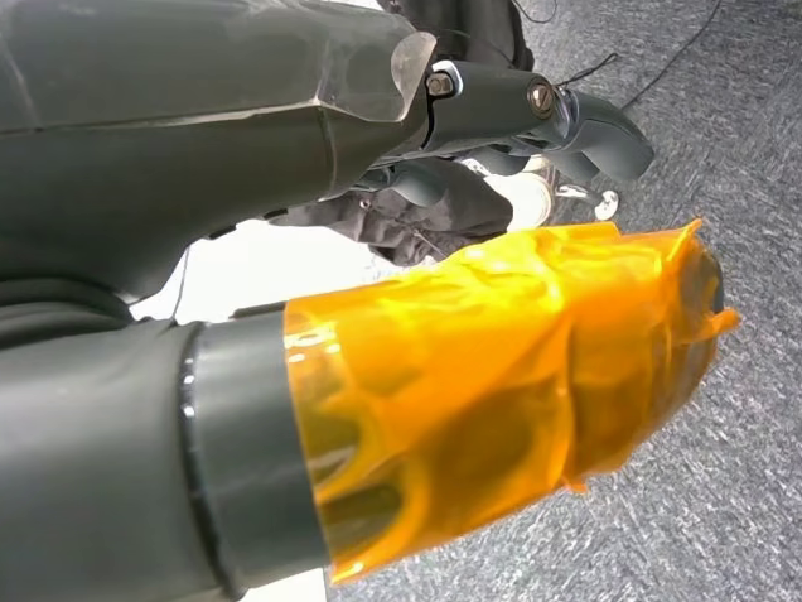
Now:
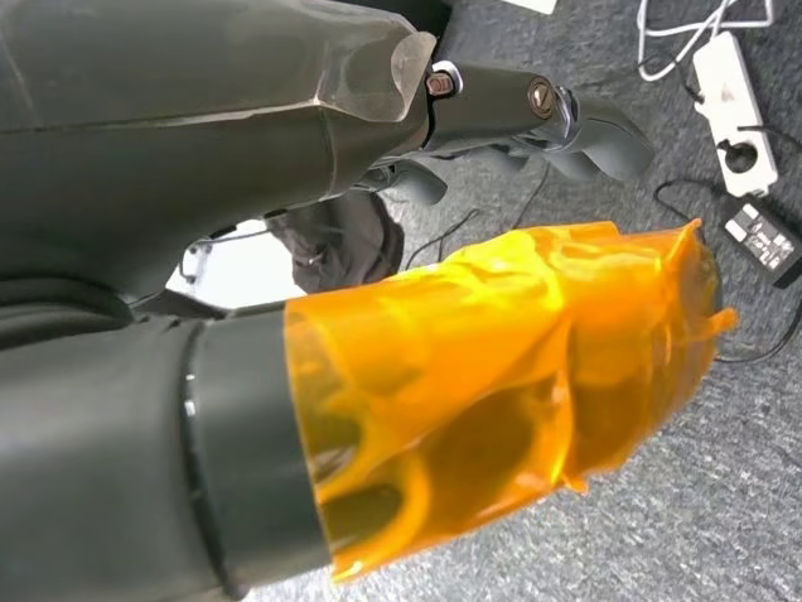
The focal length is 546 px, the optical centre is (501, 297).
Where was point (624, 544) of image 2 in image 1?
[705, 437]
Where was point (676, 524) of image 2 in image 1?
[772, 430]
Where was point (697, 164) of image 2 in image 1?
out of view
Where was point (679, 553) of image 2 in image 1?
[767, 459]
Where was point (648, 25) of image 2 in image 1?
out of view
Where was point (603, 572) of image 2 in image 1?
[674, 458]
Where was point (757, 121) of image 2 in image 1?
out of view
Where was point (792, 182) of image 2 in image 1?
out of view
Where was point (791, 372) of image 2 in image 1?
out of view
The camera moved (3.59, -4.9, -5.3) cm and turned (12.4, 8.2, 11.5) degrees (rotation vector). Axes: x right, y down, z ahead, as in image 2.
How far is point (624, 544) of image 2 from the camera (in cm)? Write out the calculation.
Same point in image 1: (705, 437)
Lens distortion: small
Without the rotation = (705, 437) rotated by (-12.4, -8.2, -11.5) degrees = (668, 523)
Parallax in x = 668 - 624 = 44 px
Pixels from centre = 668 - 501 = 167 px
Depth = (focal length × move right - pixels from centre × move ahead) / parallax = (546 × 3.59 - 167 × (-5.3)) / 44 = (1960.14 - (-885.1)) / 44 = 2845.24 / 44 = 64.7 cm
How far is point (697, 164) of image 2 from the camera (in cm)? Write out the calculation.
Same point in image 1: out of view, so can't triangulate
Estimated depth ≈ 68.3 cm
